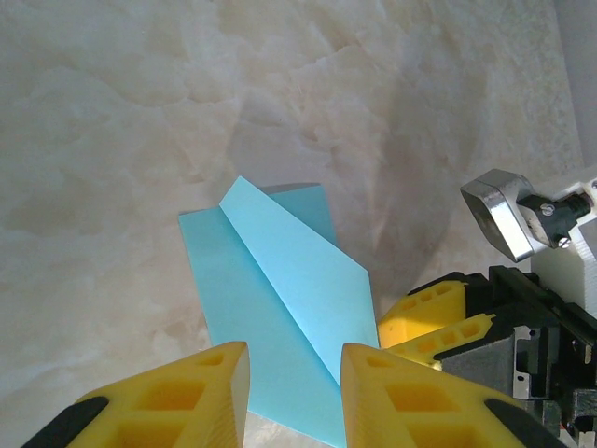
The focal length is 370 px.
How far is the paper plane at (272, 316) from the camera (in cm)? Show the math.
Physical span ≈ 9.5 cm
Edges: (210, 334), (368, 290)
Span in pixels = √((368 − 210)² + (334 − 290)²) = 164 px
Distance from the camera = focal length × physical span ÷ span in pixels = 370 × 9.5 ÷ 164 = 21.4 cm
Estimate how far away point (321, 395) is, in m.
0.212
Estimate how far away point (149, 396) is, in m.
0.069
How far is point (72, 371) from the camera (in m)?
0.150
